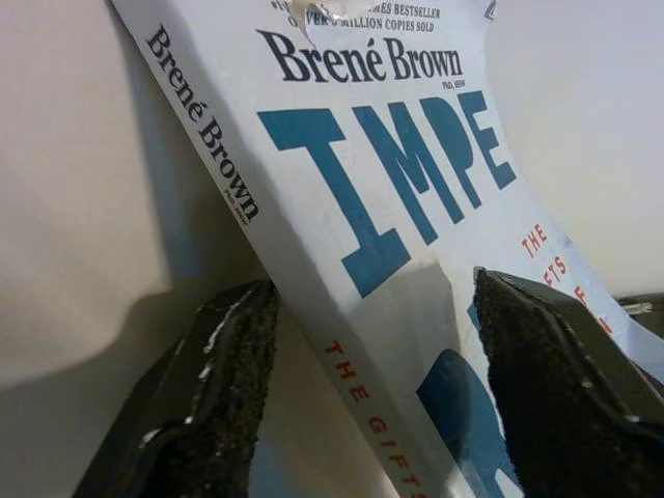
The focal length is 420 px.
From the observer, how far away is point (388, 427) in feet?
0.300

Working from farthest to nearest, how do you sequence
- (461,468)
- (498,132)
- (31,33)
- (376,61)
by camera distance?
1. (498,132)
2. (376,61)
3. (461,468)
4. (31,33)

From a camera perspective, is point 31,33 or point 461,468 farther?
point 461,468

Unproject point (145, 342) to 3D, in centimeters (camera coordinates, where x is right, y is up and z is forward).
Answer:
(-4.0, -1.9, 8.7)

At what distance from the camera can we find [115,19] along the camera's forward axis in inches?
3.31

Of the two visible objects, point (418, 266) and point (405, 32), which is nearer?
point (418, 266)

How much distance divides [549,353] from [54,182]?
9.2 centimetres

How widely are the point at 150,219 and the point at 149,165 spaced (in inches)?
0.45

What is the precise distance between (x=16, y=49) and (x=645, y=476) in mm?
118

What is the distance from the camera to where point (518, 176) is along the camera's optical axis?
0.188 meters

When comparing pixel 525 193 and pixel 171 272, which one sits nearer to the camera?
pixel 171 272

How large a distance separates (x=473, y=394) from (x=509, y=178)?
10.6 cm

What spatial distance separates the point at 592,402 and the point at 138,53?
0.104 m

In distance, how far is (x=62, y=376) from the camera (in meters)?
0.076

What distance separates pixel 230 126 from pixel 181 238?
0.028 m

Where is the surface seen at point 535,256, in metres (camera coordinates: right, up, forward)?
(0.079, -0.002, 0.170)

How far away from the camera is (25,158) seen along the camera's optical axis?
0.074 m

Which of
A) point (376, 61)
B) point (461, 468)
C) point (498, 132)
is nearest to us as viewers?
point (461, 468)

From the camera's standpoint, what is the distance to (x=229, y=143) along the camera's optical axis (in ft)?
0.272

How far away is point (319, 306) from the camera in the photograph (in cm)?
8.7

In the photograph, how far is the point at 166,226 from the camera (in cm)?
9.2

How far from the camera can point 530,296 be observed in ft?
0.266

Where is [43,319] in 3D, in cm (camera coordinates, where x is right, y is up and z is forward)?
(-5.3, -1.2, 7.5)
